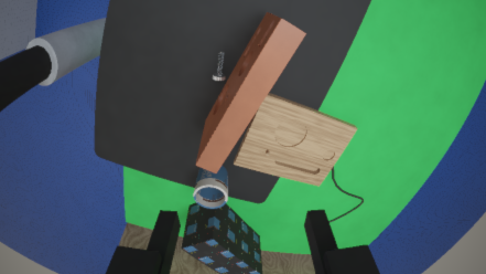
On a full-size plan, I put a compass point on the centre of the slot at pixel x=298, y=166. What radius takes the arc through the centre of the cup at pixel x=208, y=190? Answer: 161 mm
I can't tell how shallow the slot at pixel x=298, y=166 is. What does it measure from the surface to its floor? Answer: 10 mm
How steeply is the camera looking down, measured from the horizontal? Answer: 58 deg
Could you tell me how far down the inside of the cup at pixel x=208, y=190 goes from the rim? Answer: 56 mm
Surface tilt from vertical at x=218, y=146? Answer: 90 deg
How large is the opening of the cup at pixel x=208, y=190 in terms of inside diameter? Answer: 51 mm
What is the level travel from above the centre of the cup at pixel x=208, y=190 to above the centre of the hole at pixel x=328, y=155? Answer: 220 mm
